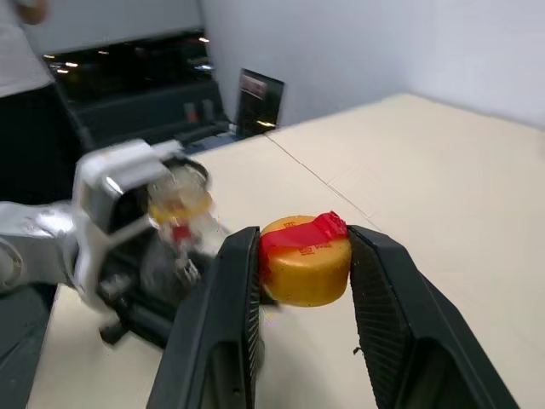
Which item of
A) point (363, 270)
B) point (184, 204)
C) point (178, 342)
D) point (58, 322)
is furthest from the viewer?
point (58, 322)

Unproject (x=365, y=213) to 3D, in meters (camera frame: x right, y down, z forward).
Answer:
(0.130, 0.014, 0.466)

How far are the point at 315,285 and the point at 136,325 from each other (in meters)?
0.154

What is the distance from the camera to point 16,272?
0.245m

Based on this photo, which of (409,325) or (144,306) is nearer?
(409,325)

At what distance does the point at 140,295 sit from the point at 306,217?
5.58 inches

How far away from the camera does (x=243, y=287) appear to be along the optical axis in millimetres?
68

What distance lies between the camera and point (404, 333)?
61 millimetres

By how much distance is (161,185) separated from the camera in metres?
0.174

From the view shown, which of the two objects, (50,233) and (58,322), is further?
(58,322)

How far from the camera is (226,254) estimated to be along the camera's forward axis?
78 millimetres

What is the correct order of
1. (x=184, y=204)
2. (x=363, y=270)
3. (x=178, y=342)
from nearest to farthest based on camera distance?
(x=178, y=342), (x=363, y=270), (x=184, y=204)

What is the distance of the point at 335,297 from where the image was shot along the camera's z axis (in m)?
0.091

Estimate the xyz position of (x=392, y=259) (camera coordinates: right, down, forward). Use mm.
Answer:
(27, 12, 75)

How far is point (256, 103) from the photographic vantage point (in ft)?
3.443

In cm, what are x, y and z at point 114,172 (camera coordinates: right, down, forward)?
(-7.7, -1.5, 16.5)

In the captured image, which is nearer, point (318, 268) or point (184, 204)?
point (318, 268)

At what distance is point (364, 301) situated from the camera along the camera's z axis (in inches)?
3.26

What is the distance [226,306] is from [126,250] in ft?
0.503

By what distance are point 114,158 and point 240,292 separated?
0.438ft

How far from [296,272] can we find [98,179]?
0.400 feet

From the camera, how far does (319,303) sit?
90 mm
